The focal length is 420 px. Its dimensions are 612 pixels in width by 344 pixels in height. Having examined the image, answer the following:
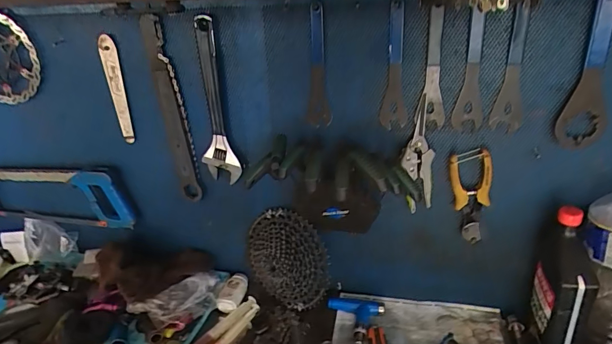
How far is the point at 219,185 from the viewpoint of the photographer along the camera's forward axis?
2.671ft

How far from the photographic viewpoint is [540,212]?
67.5 centimetres

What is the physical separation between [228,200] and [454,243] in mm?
425

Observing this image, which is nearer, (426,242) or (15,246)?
(426,242)

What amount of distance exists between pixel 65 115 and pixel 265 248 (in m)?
0.463

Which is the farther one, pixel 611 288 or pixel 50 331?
pixel 50 331

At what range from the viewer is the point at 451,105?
0.645 metres

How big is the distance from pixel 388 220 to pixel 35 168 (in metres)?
0.732

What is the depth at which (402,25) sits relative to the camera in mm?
622

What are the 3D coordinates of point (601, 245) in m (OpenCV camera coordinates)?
(0.422, 0.106, 0.607)

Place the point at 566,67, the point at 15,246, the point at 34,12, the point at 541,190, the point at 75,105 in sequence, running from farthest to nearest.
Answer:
the point at 15,246 > the point at 75,105 > the point at 34,12 > the point at 541,190 > the point at 566,67

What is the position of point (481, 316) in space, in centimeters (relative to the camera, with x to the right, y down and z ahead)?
(32.1, 26.5, 77.6)

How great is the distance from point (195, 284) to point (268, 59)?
0.472 m

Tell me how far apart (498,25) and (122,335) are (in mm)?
807

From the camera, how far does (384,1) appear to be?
0.603 meters

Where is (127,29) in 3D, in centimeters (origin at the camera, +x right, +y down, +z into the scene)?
(-29.0, -23.1, 68.5)

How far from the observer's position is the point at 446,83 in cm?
63.1

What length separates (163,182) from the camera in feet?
2.751

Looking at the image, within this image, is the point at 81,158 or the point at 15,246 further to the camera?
the point at 15,246

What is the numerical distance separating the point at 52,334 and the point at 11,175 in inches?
14.07

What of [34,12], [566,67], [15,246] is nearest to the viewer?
[566,67]

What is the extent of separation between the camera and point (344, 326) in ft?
2.562

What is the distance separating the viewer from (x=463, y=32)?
23.35 inches
